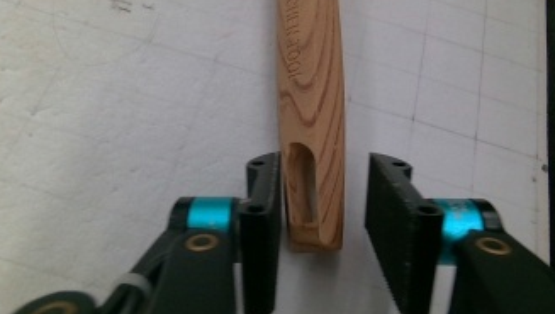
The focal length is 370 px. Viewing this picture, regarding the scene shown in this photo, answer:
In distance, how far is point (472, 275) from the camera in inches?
2.48

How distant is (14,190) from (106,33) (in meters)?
0.060

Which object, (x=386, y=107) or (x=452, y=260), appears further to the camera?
(x=386, y=107)

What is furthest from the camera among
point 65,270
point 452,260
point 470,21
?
point 470,21

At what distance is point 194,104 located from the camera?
0.407 ft

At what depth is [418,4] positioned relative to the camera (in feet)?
0.497

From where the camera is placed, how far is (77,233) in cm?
10.5

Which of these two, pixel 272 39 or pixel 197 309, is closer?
pixel 197 309

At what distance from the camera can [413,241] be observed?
7.1 centimetres

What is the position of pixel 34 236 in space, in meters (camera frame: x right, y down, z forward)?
(-0.067, 0.022, 0.103)

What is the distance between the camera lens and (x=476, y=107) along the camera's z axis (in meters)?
0.135

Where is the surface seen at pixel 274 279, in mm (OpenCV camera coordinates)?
(-1, 26, 77)

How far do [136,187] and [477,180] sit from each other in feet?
0.366

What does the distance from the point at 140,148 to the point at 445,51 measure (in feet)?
0.390

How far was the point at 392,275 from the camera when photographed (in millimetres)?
81

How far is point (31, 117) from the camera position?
0.383ft

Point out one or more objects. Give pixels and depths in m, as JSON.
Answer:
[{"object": "handle", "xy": [309, 92], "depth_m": 0.101}]

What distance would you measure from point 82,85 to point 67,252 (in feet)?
0.176
